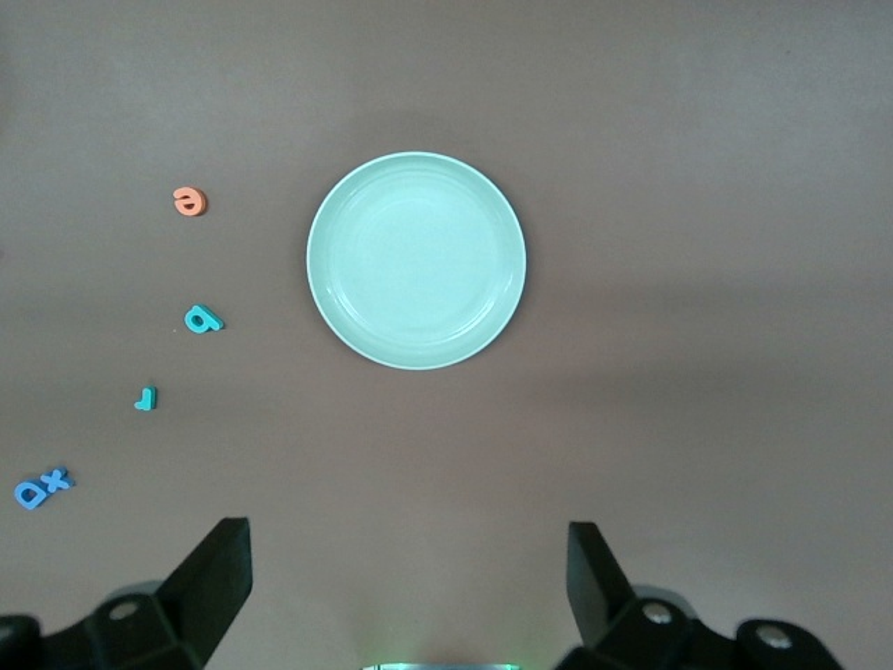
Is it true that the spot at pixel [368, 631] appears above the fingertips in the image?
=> No.
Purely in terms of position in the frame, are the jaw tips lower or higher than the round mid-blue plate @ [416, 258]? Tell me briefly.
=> The jaw tips are lower in the frame.
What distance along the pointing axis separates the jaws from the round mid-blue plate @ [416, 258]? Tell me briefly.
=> Approx. 355mm.
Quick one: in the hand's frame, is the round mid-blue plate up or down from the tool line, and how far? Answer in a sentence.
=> You need 92mm up.
